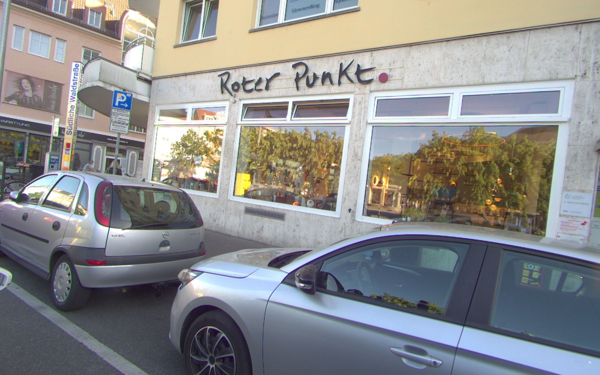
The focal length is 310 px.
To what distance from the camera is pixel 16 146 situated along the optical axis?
2548 centimetres

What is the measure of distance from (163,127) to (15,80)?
63.4 feet

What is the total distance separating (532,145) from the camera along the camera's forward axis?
901 cm

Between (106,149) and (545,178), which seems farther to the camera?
(106,149)

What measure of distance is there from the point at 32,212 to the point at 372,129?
562cm

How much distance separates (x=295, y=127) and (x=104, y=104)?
28.1ft

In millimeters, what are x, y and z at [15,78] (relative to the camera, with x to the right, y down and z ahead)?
(-19345, -7632, 20881)

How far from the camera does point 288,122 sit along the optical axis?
738 cm

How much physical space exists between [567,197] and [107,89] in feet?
37.0

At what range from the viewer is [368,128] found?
641 centimetres

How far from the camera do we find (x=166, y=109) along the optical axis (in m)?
9.81

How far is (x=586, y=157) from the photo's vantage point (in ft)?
15.2

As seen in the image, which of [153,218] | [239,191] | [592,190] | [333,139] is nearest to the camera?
[153,218]

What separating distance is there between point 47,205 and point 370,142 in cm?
530

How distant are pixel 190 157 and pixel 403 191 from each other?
7930 millimetres

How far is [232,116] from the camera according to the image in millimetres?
8275

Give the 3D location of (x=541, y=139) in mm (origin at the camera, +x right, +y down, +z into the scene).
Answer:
(6215, -1410, 7994)

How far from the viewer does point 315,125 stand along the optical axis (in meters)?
7.00

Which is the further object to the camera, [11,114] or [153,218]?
[11,114]

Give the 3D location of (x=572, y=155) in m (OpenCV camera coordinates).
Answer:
(4.15, -0.60, 4.72)

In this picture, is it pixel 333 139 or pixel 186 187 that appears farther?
pixel 333 139

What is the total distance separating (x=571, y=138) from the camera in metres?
4.75

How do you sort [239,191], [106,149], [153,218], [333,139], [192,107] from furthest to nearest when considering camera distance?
[106,149], [333,139], [192,107], [239,191], [153,218]
